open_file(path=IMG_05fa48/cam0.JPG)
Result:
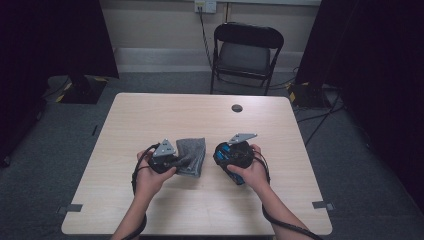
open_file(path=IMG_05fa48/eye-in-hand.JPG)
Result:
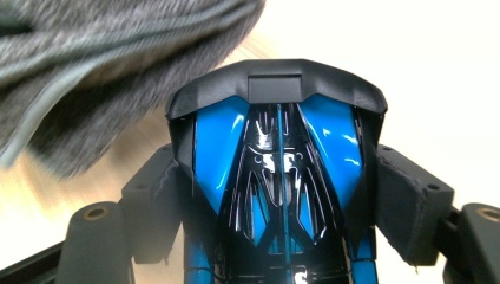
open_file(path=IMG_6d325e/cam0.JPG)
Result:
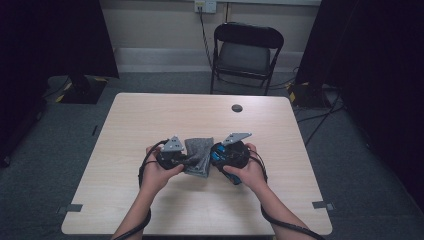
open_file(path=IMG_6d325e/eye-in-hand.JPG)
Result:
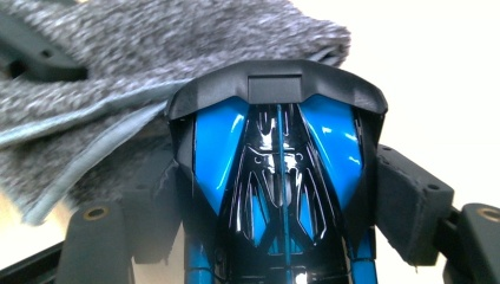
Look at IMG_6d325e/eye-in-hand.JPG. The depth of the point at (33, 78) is 0.082 metres.
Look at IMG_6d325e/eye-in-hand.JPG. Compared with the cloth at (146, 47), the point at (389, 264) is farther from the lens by 0.046 metres.
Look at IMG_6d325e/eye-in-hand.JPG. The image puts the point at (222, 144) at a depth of 0.076 metres.
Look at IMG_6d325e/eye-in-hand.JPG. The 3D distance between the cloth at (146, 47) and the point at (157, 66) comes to 0.007 metres.
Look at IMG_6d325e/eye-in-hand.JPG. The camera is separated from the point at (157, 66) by 0.094 metres.
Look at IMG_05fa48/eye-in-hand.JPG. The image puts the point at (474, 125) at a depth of 0.166 metres.
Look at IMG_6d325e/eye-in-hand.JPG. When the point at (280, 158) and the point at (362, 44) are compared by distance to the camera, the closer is the point at (280, 158).
